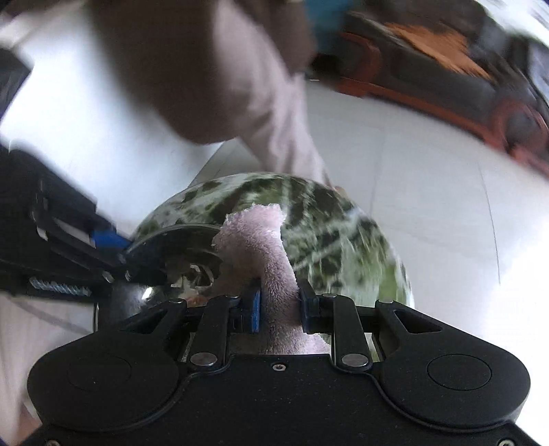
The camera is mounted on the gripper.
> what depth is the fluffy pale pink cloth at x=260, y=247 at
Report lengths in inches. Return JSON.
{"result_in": 5.5}
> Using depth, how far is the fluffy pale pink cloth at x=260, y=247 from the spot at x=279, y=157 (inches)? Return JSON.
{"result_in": 19.5}
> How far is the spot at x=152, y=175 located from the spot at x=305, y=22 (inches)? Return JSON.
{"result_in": 23.6}
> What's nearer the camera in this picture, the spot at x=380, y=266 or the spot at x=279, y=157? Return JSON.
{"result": "spot at x=380, y=266"}
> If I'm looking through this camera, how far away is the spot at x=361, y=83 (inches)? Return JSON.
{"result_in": 47.7}
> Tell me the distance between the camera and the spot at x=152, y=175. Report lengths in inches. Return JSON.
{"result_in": 27.0}
